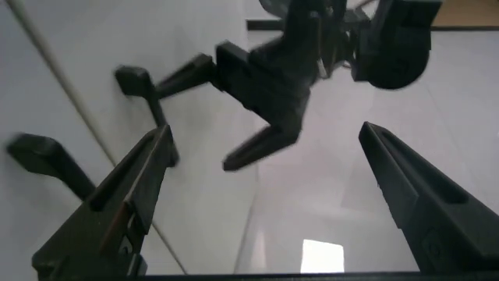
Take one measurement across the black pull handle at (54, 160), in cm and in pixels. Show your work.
Actual size: about 2.0 cm
Endpoints: (47, 175), (62, 146)
Size in the image = sqrt((62 - 47)^2 + (175 - 146)^2) = 33 px
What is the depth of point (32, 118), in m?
0.148
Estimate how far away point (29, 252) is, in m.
0.155
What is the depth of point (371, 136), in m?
0.116
